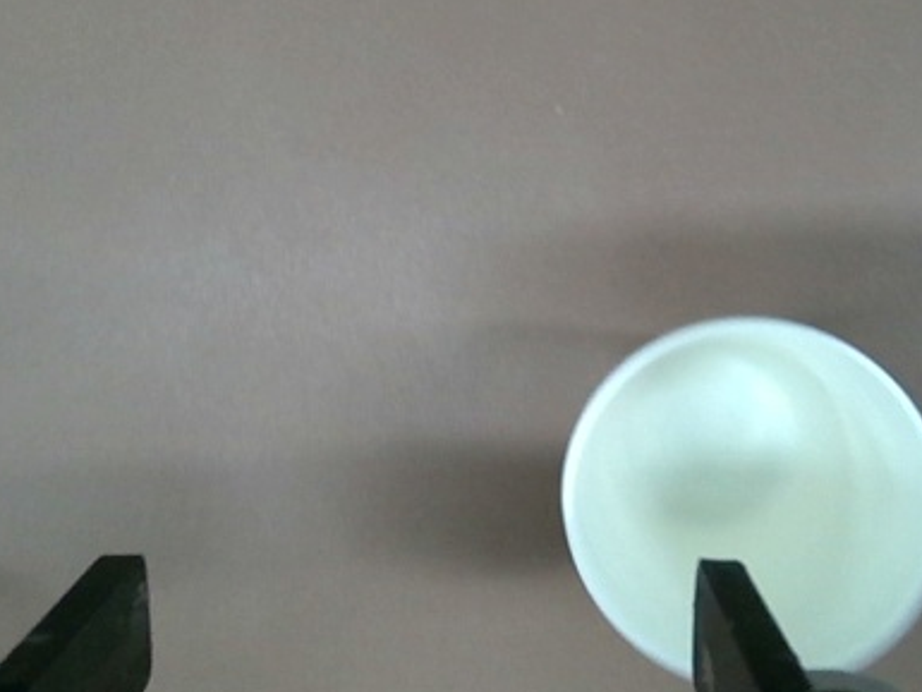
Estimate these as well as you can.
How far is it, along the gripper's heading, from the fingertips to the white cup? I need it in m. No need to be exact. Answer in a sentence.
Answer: The approach-axis offset between the TCP and the white cup is 0.11 m.
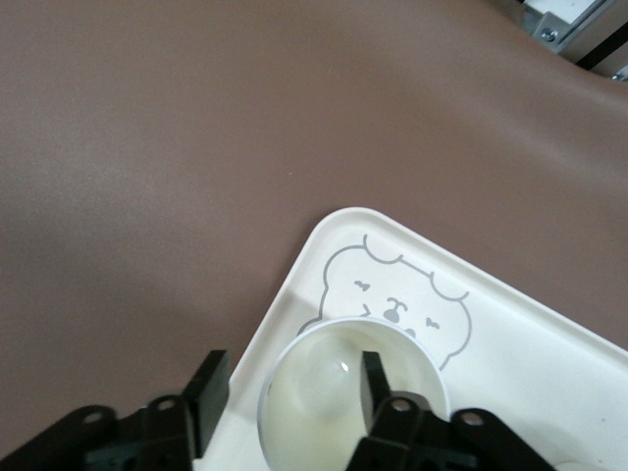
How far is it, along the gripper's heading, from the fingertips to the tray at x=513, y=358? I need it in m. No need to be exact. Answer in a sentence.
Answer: The approach-axis offset between the TCP and the tray is 0.08 m.
